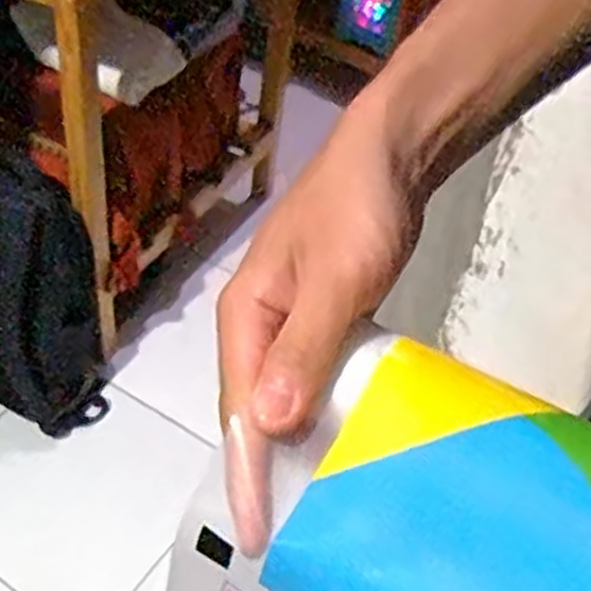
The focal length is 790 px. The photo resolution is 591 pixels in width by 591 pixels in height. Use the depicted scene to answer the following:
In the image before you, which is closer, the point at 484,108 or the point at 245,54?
the point at 484,108

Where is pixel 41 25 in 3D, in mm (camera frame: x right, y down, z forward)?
(-392, -420, 1175)

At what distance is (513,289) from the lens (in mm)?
805

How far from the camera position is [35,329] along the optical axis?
1.342 metres

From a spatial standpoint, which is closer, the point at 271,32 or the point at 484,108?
the point at 484,108

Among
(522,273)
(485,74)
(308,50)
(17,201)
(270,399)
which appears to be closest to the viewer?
(270,399)

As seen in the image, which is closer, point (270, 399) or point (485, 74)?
point (270, 399)

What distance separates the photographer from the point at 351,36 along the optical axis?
6.662 feet

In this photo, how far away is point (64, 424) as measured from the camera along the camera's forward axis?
4.328ft

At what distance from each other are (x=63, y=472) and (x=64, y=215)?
1.421ft

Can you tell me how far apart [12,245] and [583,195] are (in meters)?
0.938

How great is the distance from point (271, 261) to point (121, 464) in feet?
3.675

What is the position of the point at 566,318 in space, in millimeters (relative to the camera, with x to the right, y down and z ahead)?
(231, 19, 742)

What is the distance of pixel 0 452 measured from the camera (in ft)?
4.173

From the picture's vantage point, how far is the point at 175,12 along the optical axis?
1268 mm

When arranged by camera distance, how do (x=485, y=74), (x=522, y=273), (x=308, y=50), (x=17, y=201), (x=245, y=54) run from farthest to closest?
1. (x=308, y=50)
2. (x=245, y=54)
3. (x=17, y=201)
4. (x=522, y=273)
5. (x=485, y=74)

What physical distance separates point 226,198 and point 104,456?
606 millimetres

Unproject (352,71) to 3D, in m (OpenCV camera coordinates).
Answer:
(0.138, -0.563, 2.026)

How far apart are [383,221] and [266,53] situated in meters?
1.532

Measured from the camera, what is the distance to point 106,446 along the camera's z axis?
1356 millimetres

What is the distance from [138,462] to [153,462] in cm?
2.7

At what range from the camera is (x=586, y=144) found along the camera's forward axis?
2.072ft

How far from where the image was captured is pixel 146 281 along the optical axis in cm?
148.5
